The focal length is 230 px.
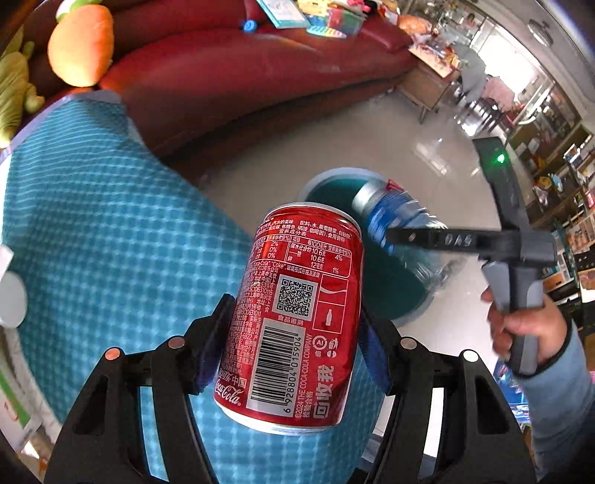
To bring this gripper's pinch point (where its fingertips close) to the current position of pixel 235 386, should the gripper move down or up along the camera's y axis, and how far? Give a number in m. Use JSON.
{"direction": "down", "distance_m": 0.019}

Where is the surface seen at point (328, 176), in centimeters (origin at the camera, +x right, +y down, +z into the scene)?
(5.2, -8.9, 30.8)

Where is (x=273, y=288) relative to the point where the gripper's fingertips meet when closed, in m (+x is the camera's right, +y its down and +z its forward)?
(-0.007, -0.016, -0.042)

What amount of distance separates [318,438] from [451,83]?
1.986 m

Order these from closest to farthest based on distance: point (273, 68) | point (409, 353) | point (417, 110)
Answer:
point (409, 353) → point (273, 68) → point (417, 110)

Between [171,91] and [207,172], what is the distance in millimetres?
300

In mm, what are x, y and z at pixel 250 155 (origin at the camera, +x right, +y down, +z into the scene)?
(-159, -335, 845)

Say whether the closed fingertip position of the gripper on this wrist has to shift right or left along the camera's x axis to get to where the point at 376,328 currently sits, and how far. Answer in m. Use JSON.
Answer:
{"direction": "right", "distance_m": 0.035}

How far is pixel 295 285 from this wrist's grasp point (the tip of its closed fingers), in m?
0.046

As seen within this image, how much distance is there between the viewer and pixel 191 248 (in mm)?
163

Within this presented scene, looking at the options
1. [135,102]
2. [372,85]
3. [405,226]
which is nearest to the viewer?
[405,226]

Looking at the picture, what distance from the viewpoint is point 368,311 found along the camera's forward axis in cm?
9.7

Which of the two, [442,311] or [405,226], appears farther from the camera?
[442,311]

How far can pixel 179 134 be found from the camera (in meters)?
0.405

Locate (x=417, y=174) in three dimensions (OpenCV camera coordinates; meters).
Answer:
(0.711, -0.378, 1.120)

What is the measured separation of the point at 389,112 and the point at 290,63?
1.173 meters

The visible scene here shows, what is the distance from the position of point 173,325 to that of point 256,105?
0.568 m

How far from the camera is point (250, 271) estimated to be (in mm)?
99

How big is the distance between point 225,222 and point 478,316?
3.990 feet

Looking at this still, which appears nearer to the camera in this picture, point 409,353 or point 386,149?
point 409,353

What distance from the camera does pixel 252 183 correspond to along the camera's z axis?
793 mm

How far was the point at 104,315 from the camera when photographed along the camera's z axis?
12.2 cm

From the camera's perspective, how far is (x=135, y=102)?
0.329m

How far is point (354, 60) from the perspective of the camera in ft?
2.353

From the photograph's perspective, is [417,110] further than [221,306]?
Yes

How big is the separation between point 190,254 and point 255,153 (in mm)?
781

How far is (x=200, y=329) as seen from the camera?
3.22 inches
